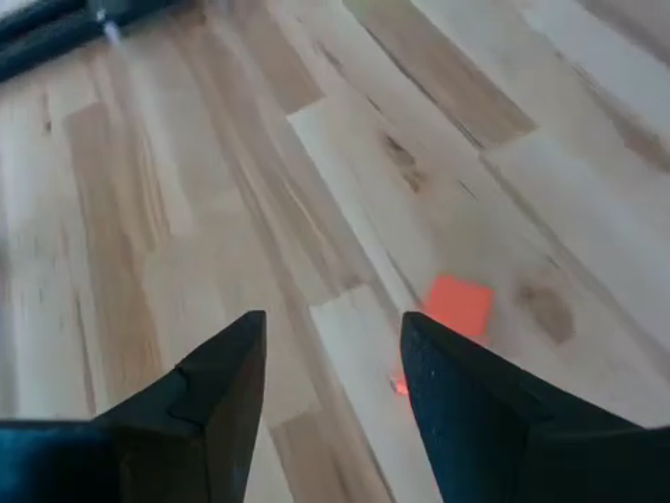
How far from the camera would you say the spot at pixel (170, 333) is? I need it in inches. 10.3 in
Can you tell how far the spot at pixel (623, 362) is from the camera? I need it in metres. 0.219 m
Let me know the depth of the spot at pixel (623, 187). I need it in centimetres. 26.1 cm
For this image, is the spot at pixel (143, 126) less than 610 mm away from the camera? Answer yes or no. yes
